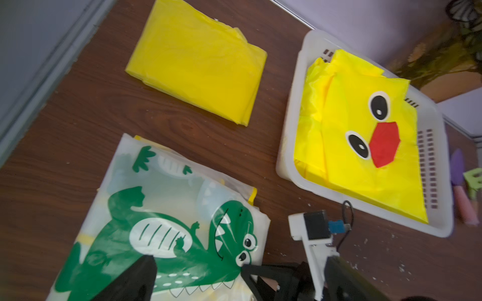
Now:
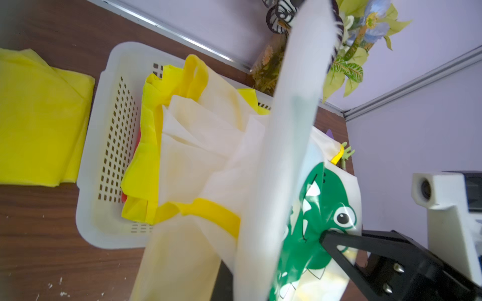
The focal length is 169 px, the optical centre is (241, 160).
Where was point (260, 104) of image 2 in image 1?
[407, 99]
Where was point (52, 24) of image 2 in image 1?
[248, 14]
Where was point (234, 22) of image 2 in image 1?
[384, 21]
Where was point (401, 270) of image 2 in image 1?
out of view
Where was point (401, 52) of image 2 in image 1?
out of view
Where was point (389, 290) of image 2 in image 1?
out of view
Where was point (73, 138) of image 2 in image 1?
[251, 93]
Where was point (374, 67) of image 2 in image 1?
out of view
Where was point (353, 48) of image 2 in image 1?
out of view
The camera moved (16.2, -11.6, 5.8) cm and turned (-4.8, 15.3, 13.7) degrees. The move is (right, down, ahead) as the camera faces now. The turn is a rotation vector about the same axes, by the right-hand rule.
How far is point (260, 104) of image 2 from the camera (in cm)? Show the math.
Match in image 1: (407, 99)
Lens distortion: small
With the camera's turn undone = (407, 99) rotated by (4.8, -15.3, -13.7) degrees = (323, 67)
Shift in x = 323 - 260 = 63 px
Pixels from centre = 323 - 241 = 82 px
Depth = (focal length · move right - pixels from centre · move ahead) / shift = (169 · 16.2 - 82 · 5.8) / 63 = (2737.8 - 475.6) / 63 = 2262.2 / 63 = 35.9 cm
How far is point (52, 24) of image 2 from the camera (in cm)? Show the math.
Match in image 1: (248, 14)
Lens distortion: small, but non-square pixels can throw off triangulation
Estimated depth ≈ 29.0 cm
